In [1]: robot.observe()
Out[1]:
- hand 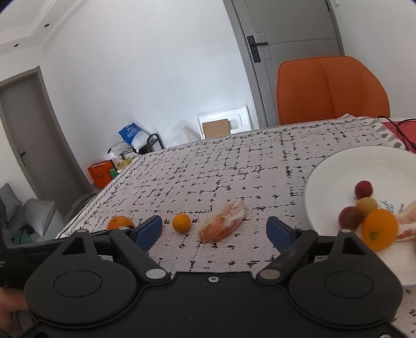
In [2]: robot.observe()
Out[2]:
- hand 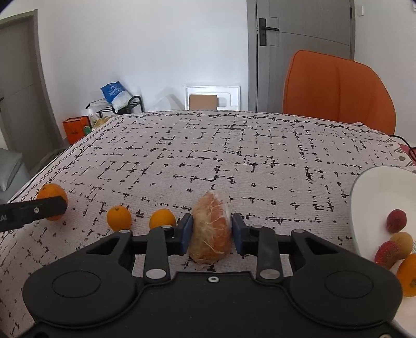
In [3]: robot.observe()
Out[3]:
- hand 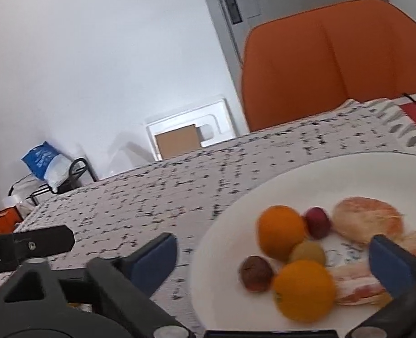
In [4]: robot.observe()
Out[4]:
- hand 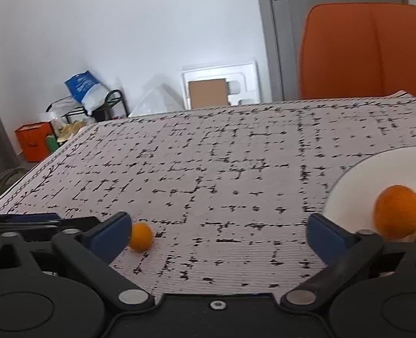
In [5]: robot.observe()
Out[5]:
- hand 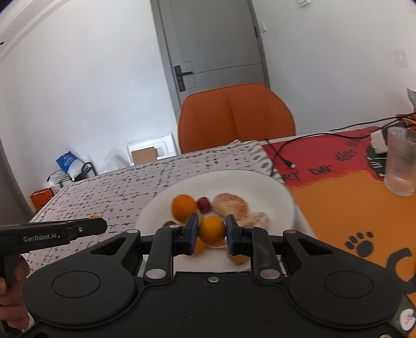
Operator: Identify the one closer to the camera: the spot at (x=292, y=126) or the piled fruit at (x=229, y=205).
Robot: The piled fruit at (x=229, y=205)
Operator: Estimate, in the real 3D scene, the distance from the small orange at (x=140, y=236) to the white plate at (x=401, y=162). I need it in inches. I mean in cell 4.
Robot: 9.4 inches
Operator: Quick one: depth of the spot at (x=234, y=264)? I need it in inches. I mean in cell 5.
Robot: 7.3 inches
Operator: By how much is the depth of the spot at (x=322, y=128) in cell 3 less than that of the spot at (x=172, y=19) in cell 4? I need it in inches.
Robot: 43.2 inches
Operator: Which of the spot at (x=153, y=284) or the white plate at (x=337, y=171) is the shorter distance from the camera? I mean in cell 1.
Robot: The spot at (x=153, y=284)
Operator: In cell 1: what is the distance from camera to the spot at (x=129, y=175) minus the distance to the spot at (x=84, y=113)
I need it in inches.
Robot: -58.4 inches
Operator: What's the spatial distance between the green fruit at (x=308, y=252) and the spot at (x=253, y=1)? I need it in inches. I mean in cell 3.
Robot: 60.8 inches
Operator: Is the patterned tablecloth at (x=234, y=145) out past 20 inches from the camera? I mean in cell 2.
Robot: No
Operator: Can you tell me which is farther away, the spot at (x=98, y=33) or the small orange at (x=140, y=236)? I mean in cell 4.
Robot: The spot at (x=98, y=33)
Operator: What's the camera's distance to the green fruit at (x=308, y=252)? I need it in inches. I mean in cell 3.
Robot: 8.3 inches
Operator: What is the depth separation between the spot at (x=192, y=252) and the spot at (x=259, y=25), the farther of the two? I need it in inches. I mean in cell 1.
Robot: 38.3 inches
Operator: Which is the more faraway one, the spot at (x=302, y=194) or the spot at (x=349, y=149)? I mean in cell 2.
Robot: The spot at (x=349, y=149)
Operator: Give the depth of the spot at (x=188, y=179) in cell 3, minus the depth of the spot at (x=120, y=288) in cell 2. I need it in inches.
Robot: 16.0 inches
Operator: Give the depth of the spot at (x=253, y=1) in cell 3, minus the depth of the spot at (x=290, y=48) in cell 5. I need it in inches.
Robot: 19.2 inches
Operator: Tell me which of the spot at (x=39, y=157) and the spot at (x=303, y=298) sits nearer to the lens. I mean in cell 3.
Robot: The spot at (x=303, y=298)
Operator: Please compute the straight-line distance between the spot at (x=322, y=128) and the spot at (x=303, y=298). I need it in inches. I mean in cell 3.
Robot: 12.2 inches
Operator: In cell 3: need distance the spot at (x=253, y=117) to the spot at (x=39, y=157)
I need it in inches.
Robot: 64.1 inches
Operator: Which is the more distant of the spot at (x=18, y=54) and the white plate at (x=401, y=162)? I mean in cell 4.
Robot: The spot at (x=18, y=54)
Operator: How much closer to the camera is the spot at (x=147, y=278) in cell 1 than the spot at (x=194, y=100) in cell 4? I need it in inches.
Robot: 65.6 inches
